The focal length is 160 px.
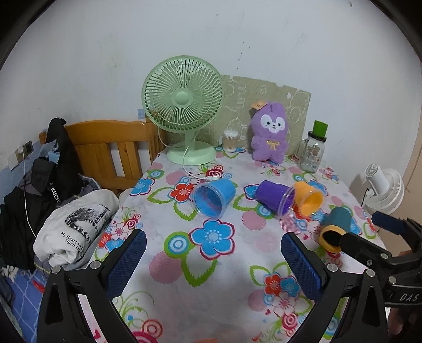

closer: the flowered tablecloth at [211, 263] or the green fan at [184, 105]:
The flowered tablecloth.
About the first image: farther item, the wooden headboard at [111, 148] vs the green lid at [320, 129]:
The wooden headboard.
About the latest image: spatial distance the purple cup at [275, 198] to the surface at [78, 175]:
93.8 cm.
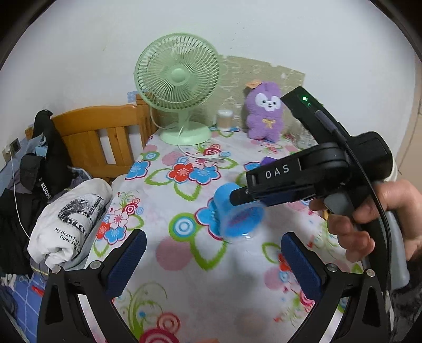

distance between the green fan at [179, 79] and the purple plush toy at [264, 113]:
30.7 cm.
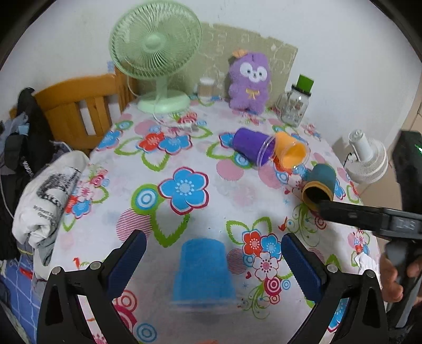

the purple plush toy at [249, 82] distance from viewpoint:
42.3 cm.
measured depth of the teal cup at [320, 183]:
24.8 cm.
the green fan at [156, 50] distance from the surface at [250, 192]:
36.0 cm.
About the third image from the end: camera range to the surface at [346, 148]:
58.2 cm.
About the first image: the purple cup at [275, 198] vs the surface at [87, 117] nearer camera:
The purple cup at [275, 198].
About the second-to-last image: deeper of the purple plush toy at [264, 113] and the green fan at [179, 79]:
The purple plush toy.
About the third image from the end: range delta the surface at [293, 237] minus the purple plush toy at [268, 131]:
-40.9 cm.
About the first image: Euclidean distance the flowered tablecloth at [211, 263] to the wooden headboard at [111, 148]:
70.4 cm.
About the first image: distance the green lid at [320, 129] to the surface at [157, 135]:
59.8 cm.
